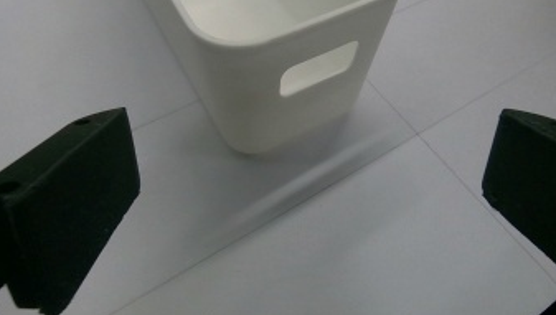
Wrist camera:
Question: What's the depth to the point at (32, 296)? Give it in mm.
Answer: about 62 mm

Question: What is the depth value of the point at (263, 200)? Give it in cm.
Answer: about 19.7 cm

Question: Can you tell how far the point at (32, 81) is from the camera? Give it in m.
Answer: about 0.238 m

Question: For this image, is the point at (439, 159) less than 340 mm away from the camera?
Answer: yes

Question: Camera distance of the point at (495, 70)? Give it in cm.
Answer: about 24.2 cm

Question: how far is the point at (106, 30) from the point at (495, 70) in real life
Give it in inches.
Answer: about 11.0 in

